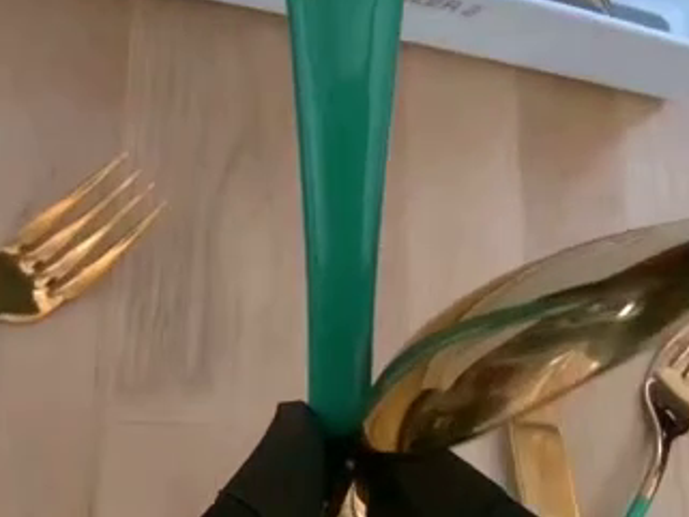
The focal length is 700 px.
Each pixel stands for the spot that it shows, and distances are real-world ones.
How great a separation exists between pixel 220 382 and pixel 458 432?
118 millimetres

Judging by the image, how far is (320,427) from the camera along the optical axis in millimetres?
92

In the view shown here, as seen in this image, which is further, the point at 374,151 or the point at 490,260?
the point at 490,260

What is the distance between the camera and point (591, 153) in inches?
10.67

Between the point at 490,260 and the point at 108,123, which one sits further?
the point at 490,260

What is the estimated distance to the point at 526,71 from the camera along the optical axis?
266mm

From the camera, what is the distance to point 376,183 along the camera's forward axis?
0.090 meters

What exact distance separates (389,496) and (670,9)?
0.276 meters

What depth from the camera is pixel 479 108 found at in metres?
0.253

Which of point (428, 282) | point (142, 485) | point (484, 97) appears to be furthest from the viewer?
point (484, 97)

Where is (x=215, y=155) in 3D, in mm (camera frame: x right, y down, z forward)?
(-39, -30, 207)

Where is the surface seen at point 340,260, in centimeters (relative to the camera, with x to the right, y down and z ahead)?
(-0.1, 0.0, 9.0)

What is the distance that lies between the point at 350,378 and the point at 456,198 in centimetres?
15.7

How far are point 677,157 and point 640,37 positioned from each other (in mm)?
67

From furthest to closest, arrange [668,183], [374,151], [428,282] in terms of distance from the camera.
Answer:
[668,183] > [428,282] > [374,151]

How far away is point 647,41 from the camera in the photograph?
0.810ft

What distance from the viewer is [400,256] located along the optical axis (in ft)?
0.742

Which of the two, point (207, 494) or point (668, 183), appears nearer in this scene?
point (207, 494)

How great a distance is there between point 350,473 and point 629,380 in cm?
18.5

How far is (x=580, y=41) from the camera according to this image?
9.72 inches

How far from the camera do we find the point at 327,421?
0.093 m

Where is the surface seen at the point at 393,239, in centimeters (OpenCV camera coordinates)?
(1.5, -0.6, 22.6)

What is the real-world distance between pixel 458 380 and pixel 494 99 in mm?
190
